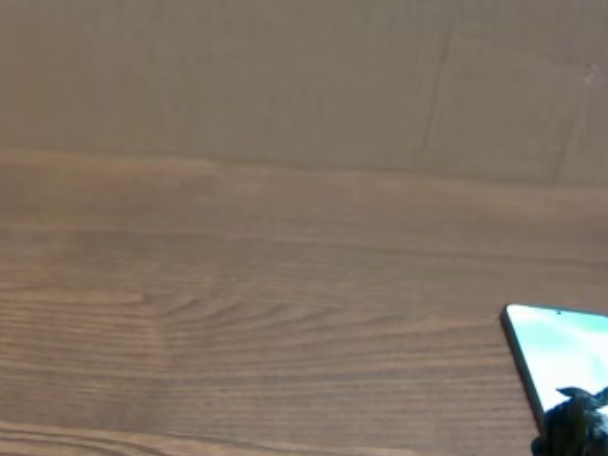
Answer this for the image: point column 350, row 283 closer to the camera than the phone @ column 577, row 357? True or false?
False.

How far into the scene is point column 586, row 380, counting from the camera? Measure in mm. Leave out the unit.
358

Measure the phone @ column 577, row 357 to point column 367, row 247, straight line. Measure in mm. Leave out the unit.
173

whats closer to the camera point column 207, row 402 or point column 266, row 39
point column 207, row 402

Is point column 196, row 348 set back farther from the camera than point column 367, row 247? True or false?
False.

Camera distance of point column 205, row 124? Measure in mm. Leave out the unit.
598

